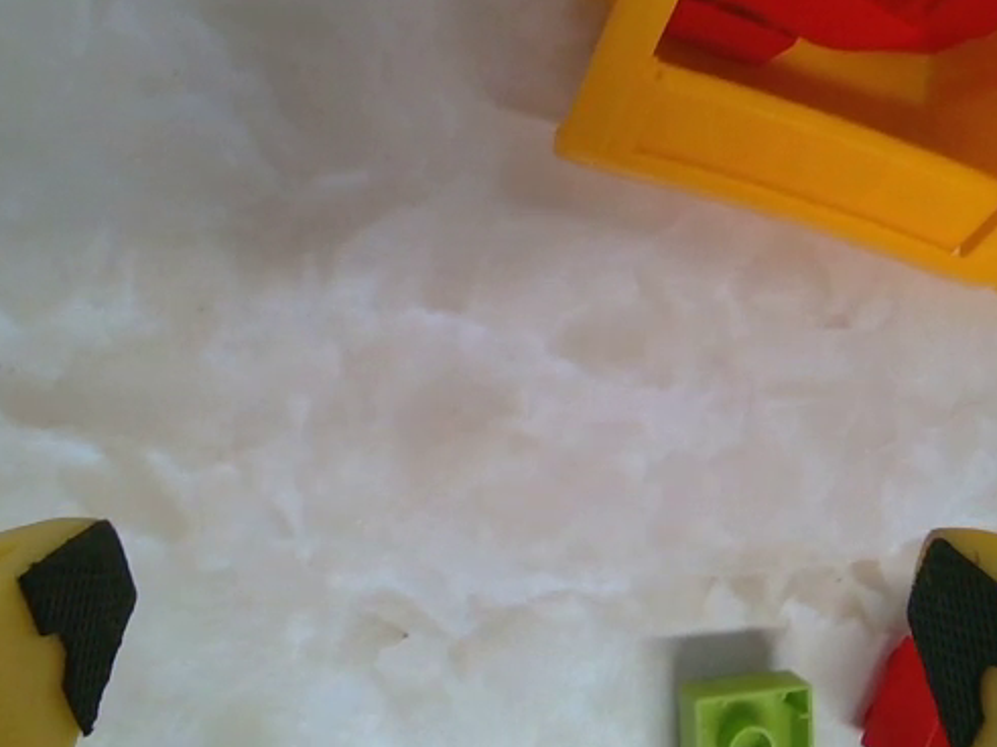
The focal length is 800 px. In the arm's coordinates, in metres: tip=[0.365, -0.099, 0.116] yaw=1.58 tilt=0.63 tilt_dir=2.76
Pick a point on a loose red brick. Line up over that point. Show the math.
Loose red brick: at (896, 717)
Spot straight below the gripper: (401, 465)
Error right in the image ≈ 0.126 m
Error up in the image ≈ -0.065 m
Image right, in the arm's axes = (cos(yaw), sin(yaw)) = (cos(1.58), sin(1.58)) = (-0.009, 1.000)
Image up, in the arm's axes = (-sin(yaw), cos(yaw)) = (-1.000, -0.009)
Move = error right × image right + error up × image up = 0.126 × (-0.009, 1.000) + (-0.065) × (-1.000, -0.009) = (0.064, 0.127) m
Target = tip + move = (0.365, -0.099) + (0.064, 0.127) = (0.429, 0.028) m
Distance to move = √(0.064² + 0.127²) = 0.142 m
Lined up already (within 0.02 m)? 0.142 ≥ 0.02, so no
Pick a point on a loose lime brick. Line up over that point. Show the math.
Loose lime brick: at (744, 717)
Spot straight below the gripper: (401, 465)
Error right in the image ≈ 0.085 m
Error up in the image ≈ -0.063 m
Image right, in the arm's axes = (cos(yaw), sin(yaw)) = (cos(1.58), sin(1.58)) = (-0.009, 1.000)
Image up, in the arm's axes = (-sin(yaw), cos(yaw)) = (-1.000, -0.009)
Move = error right × image right + error up × image up = 0.085 × (-0.009, 1.000) + (-0.063) × (-1.000, -0.009) = (0.062, 0.086) m
Target = tip + move = (0.365, -0.099) + (0.062, 0.086) = (0.427, -0.013) m
Distance to move = √(0.062² + 0.086²) = 0.106 m
Lined up already (within 0.02 m)? 0.106 ≥ 0.02, so no
